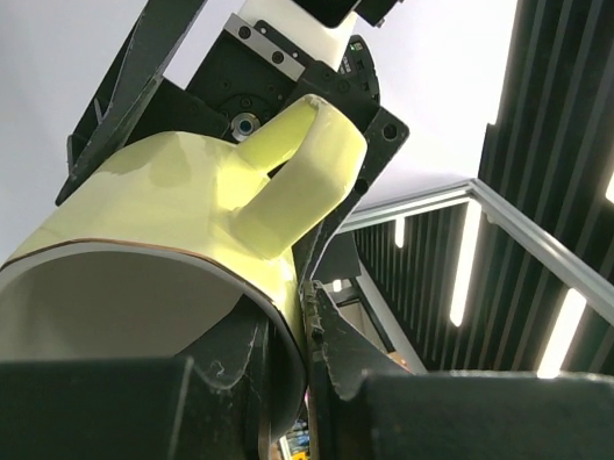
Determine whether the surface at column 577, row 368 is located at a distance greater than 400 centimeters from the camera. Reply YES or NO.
NO
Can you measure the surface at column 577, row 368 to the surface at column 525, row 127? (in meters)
About 1.393 meters
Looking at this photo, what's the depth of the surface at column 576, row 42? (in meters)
About 2.132 meters
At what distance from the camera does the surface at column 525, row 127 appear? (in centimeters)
About 254.9 centimeters
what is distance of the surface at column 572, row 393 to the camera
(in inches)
About 1.3 inches
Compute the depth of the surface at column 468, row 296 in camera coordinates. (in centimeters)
About 342.2 centimeters
